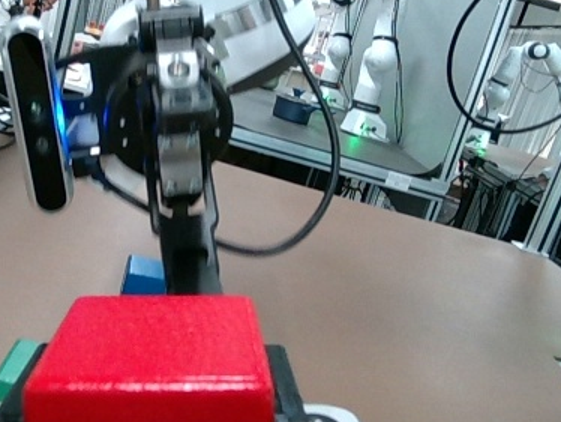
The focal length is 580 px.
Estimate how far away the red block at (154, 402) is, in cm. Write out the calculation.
True size ≈ 4.6 cm
Endpoints: (24, 402), (273, 402)
Size in pixels = 273 - 24 = 249 px
Distance = focal length · true size / size in pixels = 580 · 4.6 / 249 = 10.7 cm
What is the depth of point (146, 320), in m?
0.13
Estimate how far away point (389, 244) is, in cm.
112.1
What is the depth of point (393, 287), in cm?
88.5
